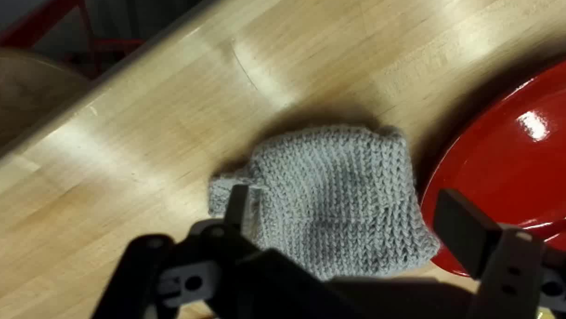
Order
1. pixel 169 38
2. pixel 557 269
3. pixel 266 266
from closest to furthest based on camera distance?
pixel 266 266, pixel 557 269, pixel 169 38

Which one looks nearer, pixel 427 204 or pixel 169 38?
pixel 169 38

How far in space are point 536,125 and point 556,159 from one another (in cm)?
5.6

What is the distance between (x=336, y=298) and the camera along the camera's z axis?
76 millimetres

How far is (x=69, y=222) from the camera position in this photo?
284mm

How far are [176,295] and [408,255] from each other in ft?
0.633

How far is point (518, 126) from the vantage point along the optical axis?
291 millimetres

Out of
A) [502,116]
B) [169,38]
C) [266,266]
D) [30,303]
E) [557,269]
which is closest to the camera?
[266,266]

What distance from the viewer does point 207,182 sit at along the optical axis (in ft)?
0.921

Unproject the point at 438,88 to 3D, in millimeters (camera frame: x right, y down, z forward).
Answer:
(118, -54, 261)

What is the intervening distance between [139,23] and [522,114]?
101.6cm

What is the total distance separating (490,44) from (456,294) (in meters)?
0.220

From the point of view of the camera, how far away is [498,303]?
3.05 inches

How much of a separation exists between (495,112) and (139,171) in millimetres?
275

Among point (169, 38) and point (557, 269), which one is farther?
point (169, 38)

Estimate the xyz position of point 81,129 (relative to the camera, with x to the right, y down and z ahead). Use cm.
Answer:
(-14.2, -2.1, 23.9)

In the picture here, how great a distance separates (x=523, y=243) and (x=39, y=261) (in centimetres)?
36.1

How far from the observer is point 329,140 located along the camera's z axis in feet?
0.764

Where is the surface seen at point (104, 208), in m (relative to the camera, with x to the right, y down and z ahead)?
(-0.148, 0.040, 0.281)

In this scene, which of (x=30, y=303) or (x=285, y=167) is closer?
(x=285, y=167)

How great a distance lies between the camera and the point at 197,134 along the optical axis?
0.831ft

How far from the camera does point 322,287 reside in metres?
0.083

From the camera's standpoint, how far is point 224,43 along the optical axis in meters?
0.218
